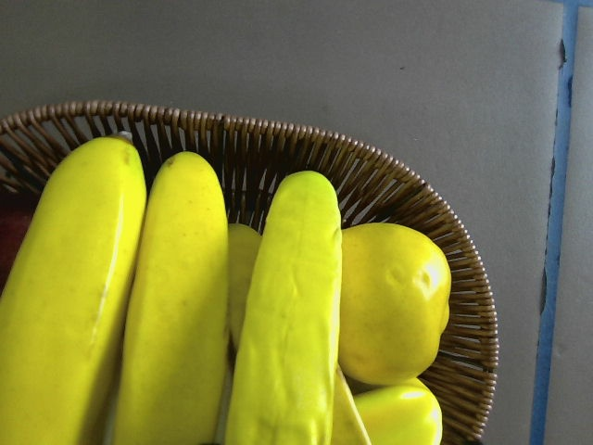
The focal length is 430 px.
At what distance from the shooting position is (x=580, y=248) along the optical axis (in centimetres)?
27.7

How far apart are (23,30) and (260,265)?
20.4 centimetres

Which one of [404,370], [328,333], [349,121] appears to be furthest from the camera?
[349,121]

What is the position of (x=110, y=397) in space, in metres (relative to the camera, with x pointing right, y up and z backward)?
(-0.062, -0.059, -0.143)

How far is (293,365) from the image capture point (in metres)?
0.13

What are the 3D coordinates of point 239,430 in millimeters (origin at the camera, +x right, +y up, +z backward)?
(-17, -60, -123)

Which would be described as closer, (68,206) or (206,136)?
(68,206)

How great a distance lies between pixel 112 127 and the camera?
8.26 inches

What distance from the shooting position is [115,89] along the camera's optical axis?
9.60 inches

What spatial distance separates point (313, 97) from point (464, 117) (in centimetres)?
9.5

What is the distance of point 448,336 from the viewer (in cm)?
23.9

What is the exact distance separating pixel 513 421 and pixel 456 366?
3.14 inches

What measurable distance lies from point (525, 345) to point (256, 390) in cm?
21.8

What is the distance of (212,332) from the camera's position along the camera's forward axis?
0.15 m

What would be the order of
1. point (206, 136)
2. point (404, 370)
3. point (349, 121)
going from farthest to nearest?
point (349, 121) > point (206, 136) > point (404, 370)

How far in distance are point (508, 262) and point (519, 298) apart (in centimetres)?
2.5

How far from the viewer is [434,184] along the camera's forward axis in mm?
265

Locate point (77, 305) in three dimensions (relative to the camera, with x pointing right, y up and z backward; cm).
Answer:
(-7.1, -2.7, -13.8)

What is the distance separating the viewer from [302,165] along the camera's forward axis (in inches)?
8.90

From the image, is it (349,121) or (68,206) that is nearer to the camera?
(68,206)

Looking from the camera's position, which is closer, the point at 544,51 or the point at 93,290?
the point at 93,290

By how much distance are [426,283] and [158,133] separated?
0.14 m

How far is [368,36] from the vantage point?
0.26 m
